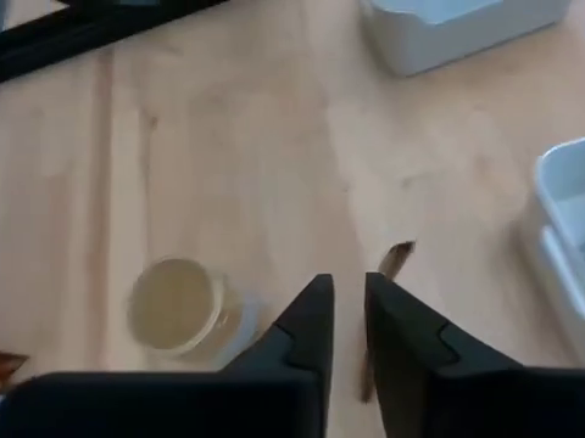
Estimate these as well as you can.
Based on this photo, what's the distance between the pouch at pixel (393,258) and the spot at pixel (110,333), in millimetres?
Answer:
251 mm
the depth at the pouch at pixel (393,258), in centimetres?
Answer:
30.7 cm
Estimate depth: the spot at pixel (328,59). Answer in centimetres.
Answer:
40.9 cm
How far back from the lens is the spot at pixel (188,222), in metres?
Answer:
0.374 m
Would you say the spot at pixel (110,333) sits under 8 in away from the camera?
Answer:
nope
